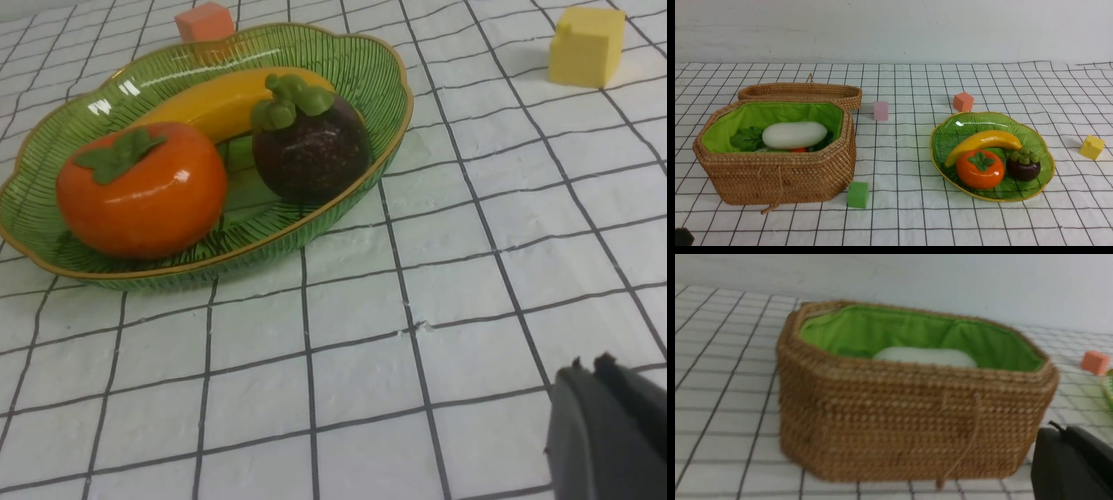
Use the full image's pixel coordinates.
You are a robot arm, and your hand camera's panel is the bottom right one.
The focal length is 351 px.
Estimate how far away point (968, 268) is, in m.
0.796
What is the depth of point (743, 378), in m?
0.431
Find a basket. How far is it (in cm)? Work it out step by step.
Location: (912, 422)
Opposite edges: (780, 385), (1044, 411)
Size in the image = sqrt((1044 - 780)^2 + (411 - 385)^2) = 265 px
True size ≈ 23.4 cm
Distance from the camera = focal length * true size / size in the image = 351 * 23.4 / 265 = 31.0 cm
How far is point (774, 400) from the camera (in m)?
0.401
